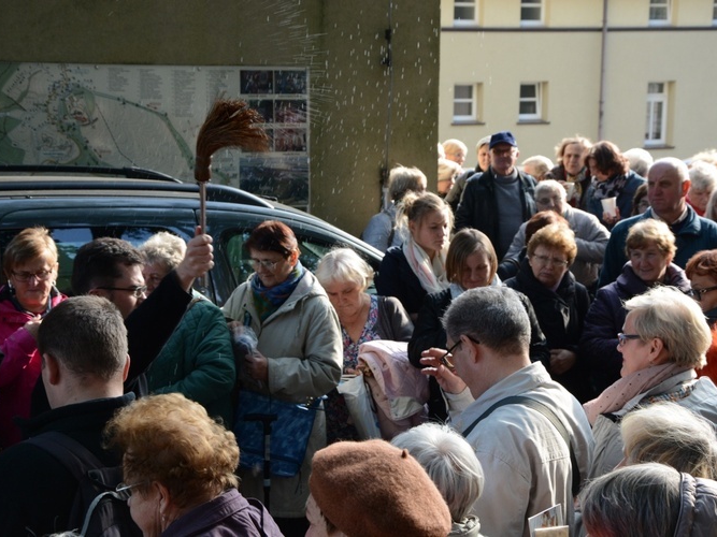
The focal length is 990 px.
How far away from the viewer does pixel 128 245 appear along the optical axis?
4307 mm

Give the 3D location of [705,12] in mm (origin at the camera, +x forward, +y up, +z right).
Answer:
(33062, 8636, 11696)

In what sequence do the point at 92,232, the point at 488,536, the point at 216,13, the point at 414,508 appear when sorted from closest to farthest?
the point at 414,508, the point at 488,536, the point at 92,232, the point at 216,13

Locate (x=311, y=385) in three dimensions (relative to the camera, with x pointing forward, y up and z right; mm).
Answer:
(4679, -553, -224)

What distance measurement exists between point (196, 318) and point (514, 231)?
4.31 meters

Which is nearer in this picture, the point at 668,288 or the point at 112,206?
the point at 668,288

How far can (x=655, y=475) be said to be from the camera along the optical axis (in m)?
2.50

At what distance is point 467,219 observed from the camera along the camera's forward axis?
8.37 m

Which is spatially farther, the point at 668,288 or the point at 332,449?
the point at 668,288

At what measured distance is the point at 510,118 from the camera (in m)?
31.5

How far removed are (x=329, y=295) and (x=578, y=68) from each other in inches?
1108

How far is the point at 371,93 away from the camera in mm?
10132

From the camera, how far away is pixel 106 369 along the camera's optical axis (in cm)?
311

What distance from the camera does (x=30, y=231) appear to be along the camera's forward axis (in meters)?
4.77

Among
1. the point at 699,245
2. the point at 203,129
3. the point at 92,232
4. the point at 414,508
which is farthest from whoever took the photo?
the point at 699,245

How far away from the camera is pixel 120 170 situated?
7306mm

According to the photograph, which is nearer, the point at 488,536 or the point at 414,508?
the point at 414,508

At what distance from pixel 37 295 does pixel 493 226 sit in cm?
451

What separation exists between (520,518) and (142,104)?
6922 millimetres

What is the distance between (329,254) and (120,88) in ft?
15.1

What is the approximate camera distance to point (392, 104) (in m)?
10.2

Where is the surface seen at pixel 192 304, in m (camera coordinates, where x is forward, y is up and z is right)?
(4.57, -0.17, -0.77)

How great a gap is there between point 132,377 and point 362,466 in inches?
62.7
